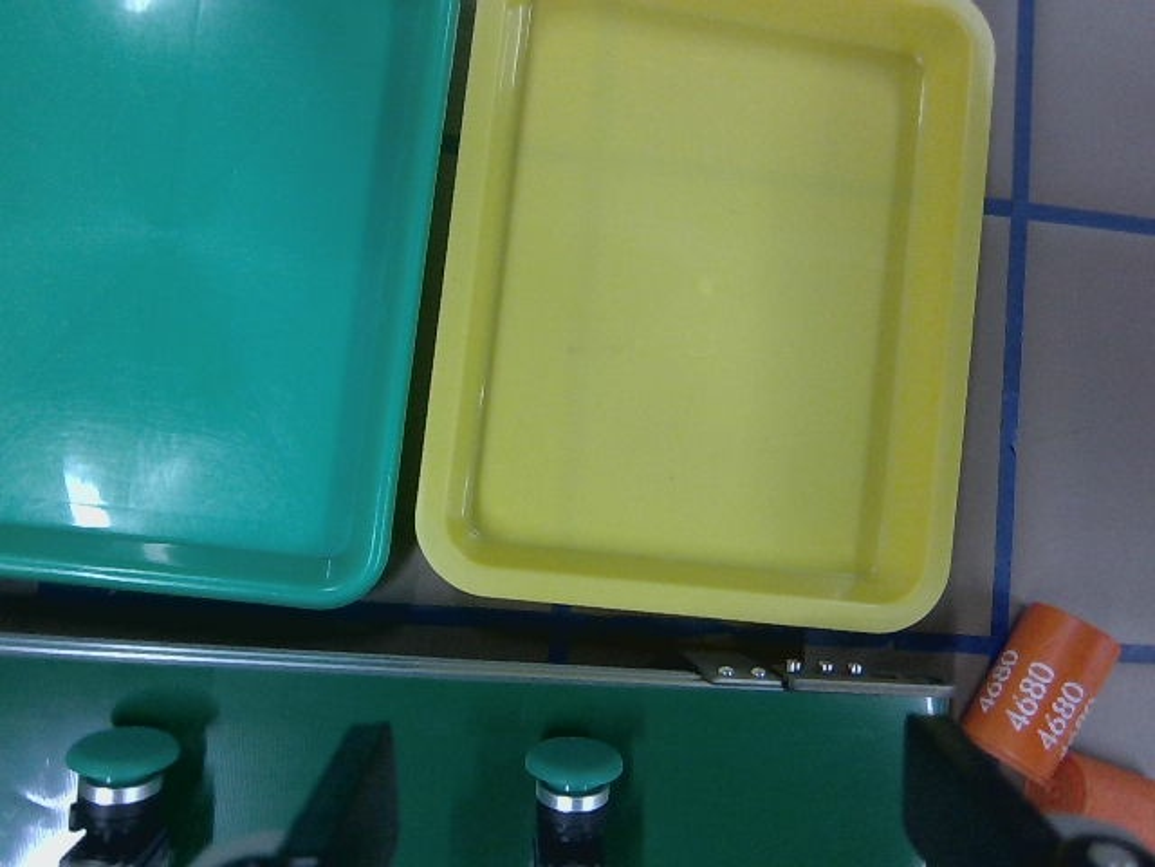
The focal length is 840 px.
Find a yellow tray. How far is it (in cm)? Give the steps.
Location: (699, 396)
Opposite edges: (447, 273), (971, 321)
Size in the image = √((971 - 447)² + (321 - 273)²) = 526 px
True size ≈ 26.1 cm
Distance from the camera = focal length · true size / size in the image = 840 · 26.1 / 526 = 41.7 cm
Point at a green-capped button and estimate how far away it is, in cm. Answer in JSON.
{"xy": [114, 757], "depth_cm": 32.3}
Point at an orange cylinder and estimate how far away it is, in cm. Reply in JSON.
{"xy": [1029, 708], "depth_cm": 41.6}
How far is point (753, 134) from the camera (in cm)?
44.0
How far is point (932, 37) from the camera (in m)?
0.44
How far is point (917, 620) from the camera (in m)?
0.41
